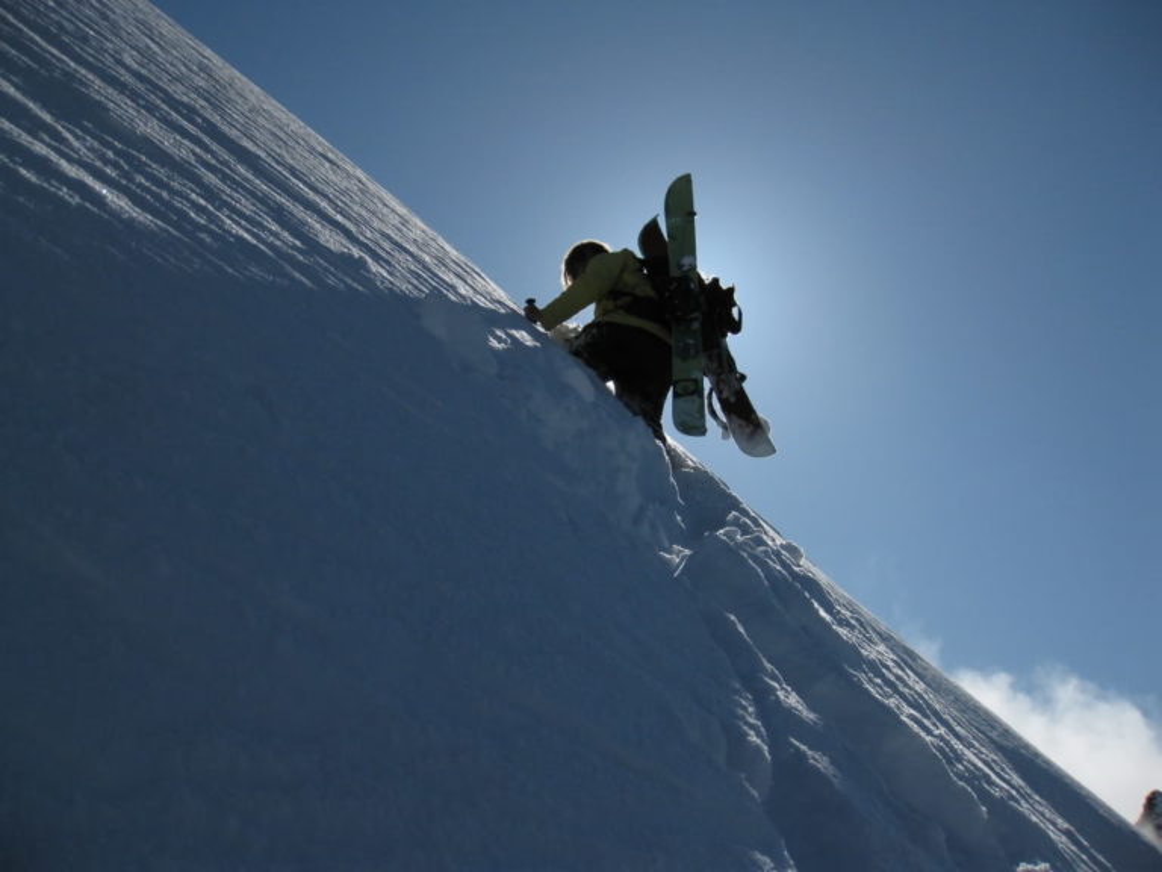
Do you know how wide the snowboarder @ (615,326) is? Measure in metres. Leave out the unit.
Answer:
0.53
Grasp planning: width of the black pants? Measure in metres. Leave out the unit.
Answer:
0.37
What's the distance between the black pants @ (630,367) and the snowboarder @ (615,326)? Measure in metres. Leave out the unit.
Answer:
0.22
From where this photo was taken, how far away is the black pants? Measure in metres. Leave out the unit.
Answer:
4.23
